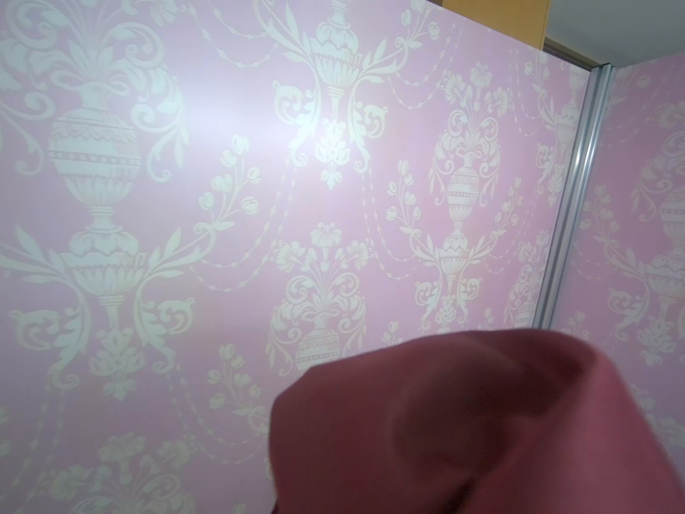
(1) Going by depth from the camera, is the spot at pixel x=152, y=270 the nearer one relative to the spot at pixel x=643, y=311?
(A) No
(B) Yes
Solution: B
(2) Going by depth from the camera, is the spot at pixel x=231, y=455 the nearer one relative to the spot at pixel x=489, y=144?
(A) No
(B) Yes
Solution: B
(3) Going by depth from the camera, is the spot at pixel x=554, y=104 the nearer one relative to the spot at pixel x=98, y=309?
(A) No
(B) Yes
Solution: A
(4) Checking: how far is the spot at pixel x=98, y=309 from the spot at pixel x=643, y=311?
(A) 63.1 cm
(B) 42.4 cm
(C) 139.4 cm
(D) 93.8 cm
Solution: D
(5) From the camera, how far is the spot at pixel x=29, y=119?
(A) 14.4 cm
(B) 30.5 cm
(C) 136.2 cm
(D) 64.5 cm
Solution: B
